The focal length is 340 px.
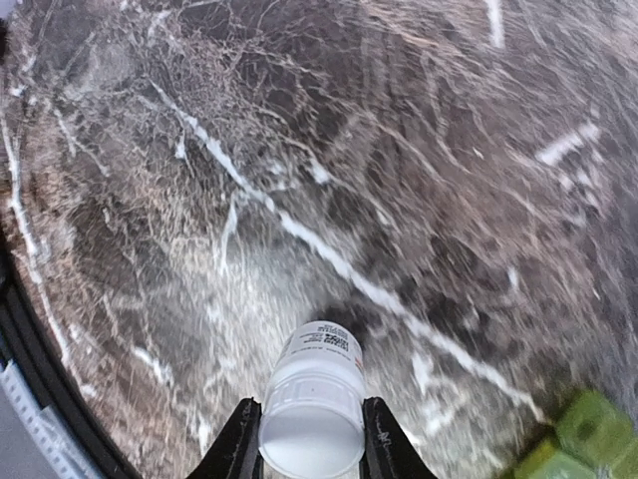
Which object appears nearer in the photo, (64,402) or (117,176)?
(117,176)

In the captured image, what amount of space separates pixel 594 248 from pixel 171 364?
0.22m

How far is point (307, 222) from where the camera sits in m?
0.14

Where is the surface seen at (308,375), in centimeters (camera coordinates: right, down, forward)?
(0.0, 3.8, 9.2)

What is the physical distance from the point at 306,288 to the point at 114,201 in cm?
11.8

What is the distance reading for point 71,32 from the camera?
177 mm

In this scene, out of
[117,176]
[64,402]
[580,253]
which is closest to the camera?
[580,253]

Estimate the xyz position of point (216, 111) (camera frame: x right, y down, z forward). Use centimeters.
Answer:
(-4.4, -6.2, 15.2)

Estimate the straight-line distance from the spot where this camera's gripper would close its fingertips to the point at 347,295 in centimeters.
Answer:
5.9

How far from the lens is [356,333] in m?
0.14

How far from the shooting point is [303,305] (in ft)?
0.48

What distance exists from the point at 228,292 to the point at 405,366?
0.09 m

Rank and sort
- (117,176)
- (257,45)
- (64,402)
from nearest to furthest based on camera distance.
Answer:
(257,45) < (117,176) < (64,402)

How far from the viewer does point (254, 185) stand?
14.9 centimetres

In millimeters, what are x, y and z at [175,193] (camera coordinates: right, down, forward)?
(-66, -23, 159)

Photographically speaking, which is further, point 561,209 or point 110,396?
point 110,396

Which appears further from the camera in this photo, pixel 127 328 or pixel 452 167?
pixel 127 328

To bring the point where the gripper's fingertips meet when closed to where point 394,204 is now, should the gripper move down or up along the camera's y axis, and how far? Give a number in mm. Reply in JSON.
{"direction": "up", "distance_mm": 67}

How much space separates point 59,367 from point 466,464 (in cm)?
26.8

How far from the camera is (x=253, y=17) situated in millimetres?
145

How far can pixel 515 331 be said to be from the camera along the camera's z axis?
0.13 metres

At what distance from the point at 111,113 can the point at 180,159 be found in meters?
0.06

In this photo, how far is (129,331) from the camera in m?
0.17

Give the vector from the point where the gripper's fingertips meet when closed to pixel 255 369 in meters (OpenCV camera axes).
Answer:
(-0.026, 0.010, 0.061)

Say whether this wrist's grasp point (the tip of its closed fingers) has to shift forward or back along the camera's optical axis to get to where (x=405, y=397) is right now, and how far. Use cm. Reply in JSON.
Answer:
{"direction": "forward", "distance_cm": 4.5}

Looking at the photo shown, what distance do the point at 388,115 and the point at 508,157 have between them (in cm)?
5.5

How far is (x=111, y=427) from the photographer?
18.3cm
